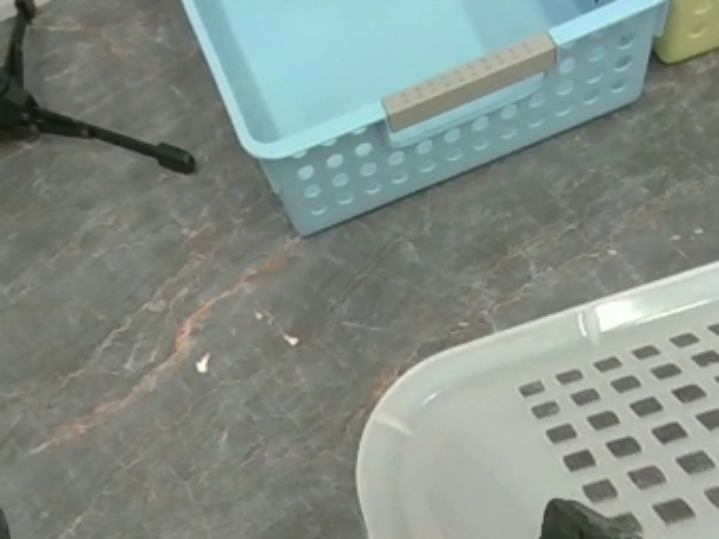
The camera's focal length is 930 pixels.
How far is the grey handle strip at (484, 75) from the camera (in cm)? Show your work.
Actual size ≈ 7.9 cm
Opposite edges: (388, 116), (556, 46)
Apparent size = sqrt((556 - 388)^2 + (116 - 46)^2) = 182 px
Depth = focal length * actual size / apparent size = 930 * 7.9 / 182 = 40.4 cm
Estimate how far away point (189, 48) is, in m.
0.576
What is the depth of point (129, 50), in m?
0.589
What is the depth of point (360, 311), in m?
0.468
